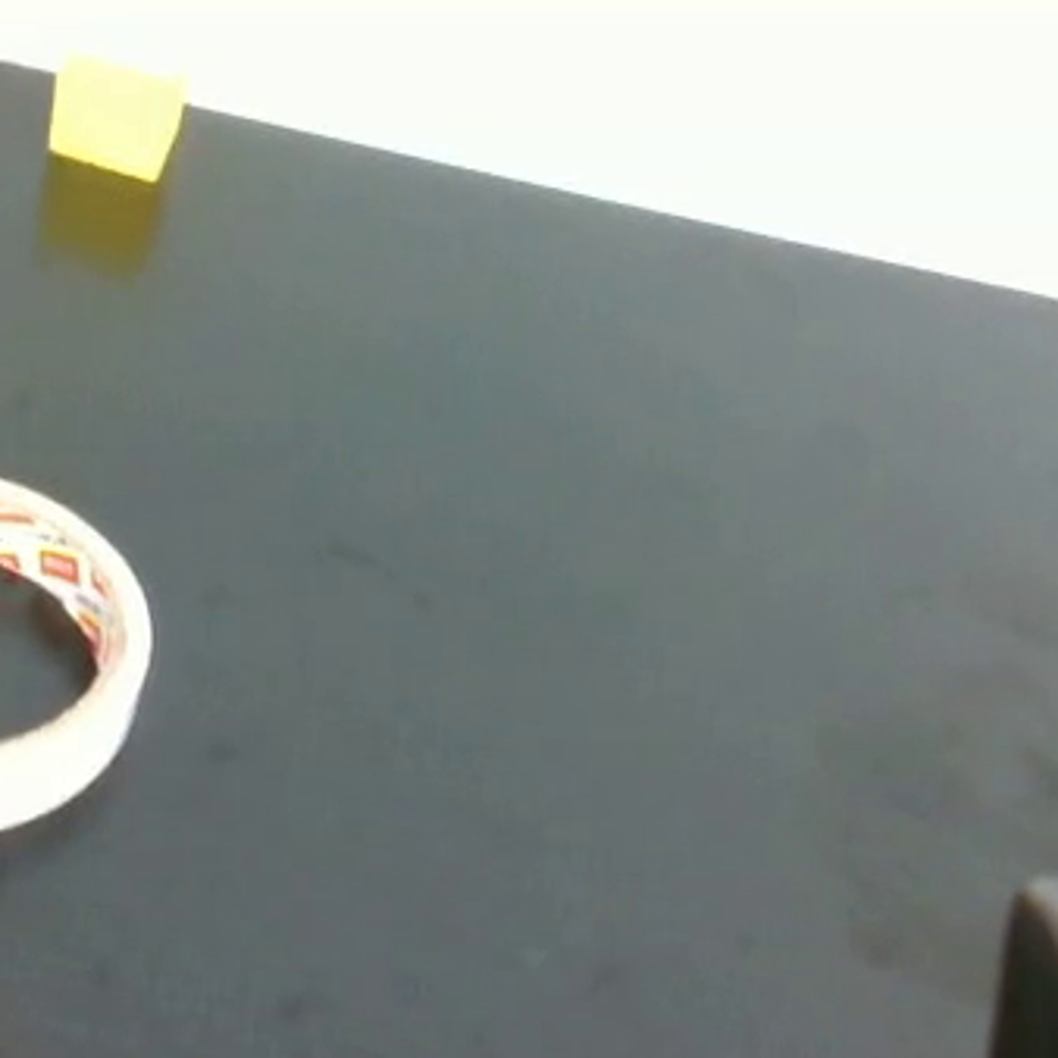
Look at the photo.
Is the yellow cube at <117, 117> small enough across to fit a 90 mm opening? Return a boolean.
true
What's the depth to the yellow cube at <117, 117>?
588 mm
